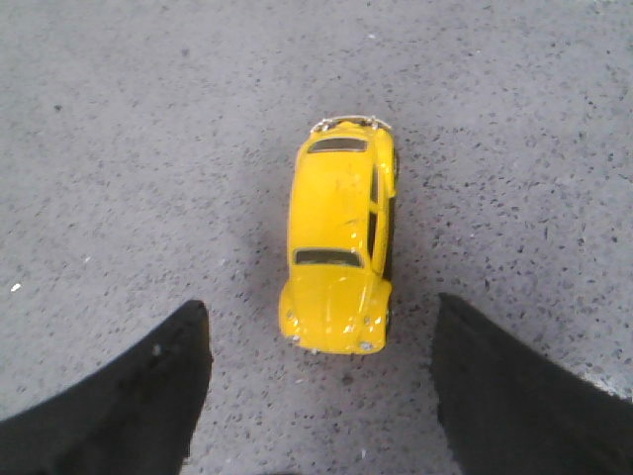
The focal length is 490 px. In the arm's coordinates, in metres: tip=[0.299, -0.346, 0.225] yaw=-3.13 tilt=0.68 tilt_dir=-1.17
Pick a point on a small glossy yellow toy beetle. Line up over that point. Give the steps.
Small glossy yellow toy beetle: at (337, 289)
Going straight down, the gripper lands at: (375, 354)
Offset right in the picture: about -0.013 m
Offset up in the picture: about 0.025 m
Picture right, in the arm's axes = (cos(yaw), sin(yaw)) = (cos(-3.13), sin(-3.13)) = (-1.000, -0.012)
Picture up, in the arm's axes = (-sin(yaw), cos(yaw)) = (0.012, -1.000)
Move = offset right * picture right + offset up * picture up = -0.013 * (-1.000, -0.012) + 0.025 * (0.012, -1.000) = (0.013, -0.025) m
Goal = tip + move = (0.299, -0.346) + (0.013, -0.025) = (0.312, -0.371) m
Length of the move = sqrt(0.013^2 + (-0.025)^2) = 0.028 m
Lined up before moving (within 0.02 m)? 0.028 >= 0.02, so no
